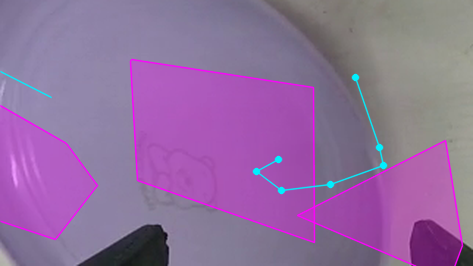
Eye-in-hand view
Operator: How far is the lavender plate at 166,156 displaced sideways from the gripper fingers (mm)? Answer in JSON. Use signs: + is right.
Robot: {"right_mm": -56}
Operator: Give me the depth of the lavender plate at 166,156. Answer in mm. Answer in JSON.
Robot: {"value_mm": 254}
